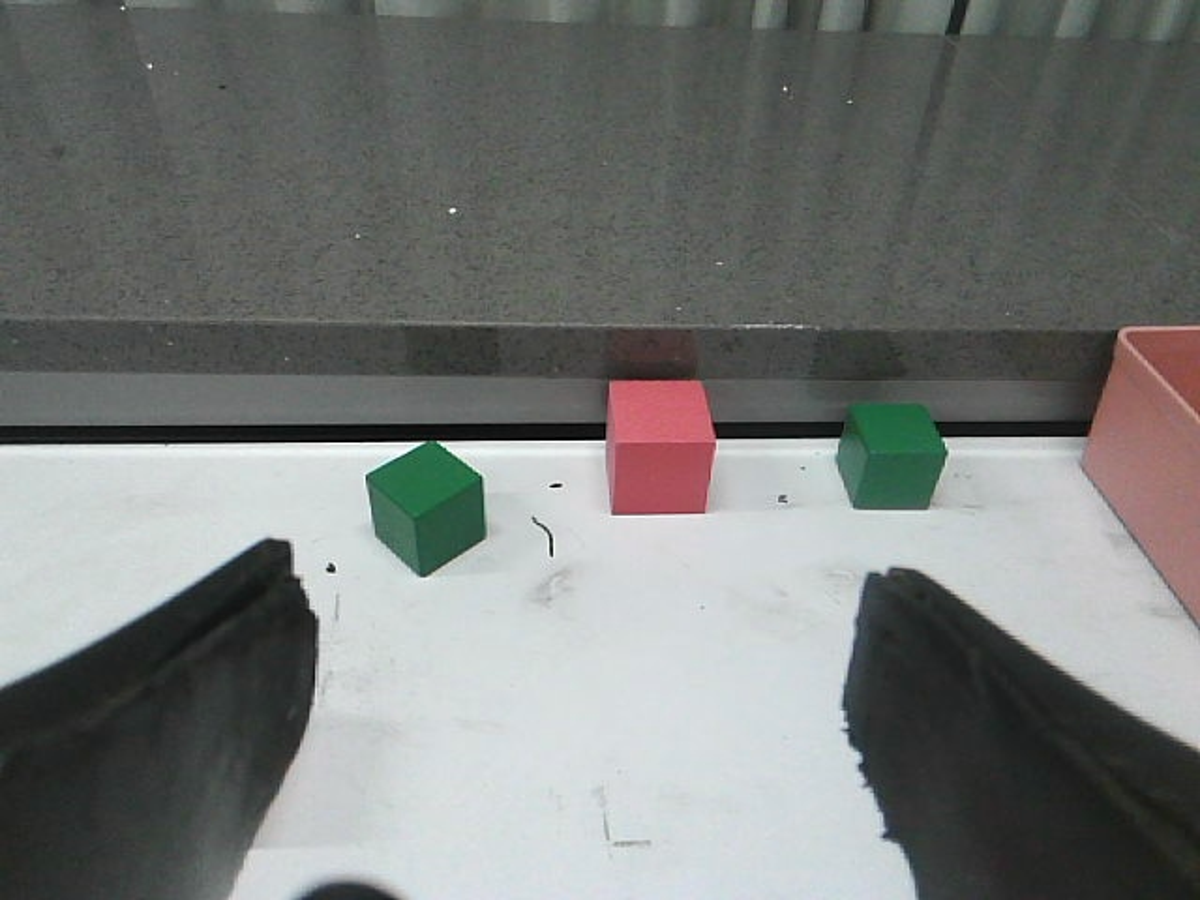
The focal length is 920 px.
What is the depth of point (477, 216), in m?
0.68
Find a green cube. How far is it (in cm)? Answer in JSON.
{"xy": [426, 495], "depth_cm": 51.0}
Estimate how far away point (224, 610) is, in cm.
8.9
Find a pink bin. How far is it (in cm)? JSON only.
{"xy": [1144, 441], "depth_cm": 54.9}
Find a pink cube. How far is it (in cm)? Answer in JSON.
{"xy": [660, 420], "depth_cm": 55.2}
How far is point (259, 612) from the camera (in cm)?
9.4
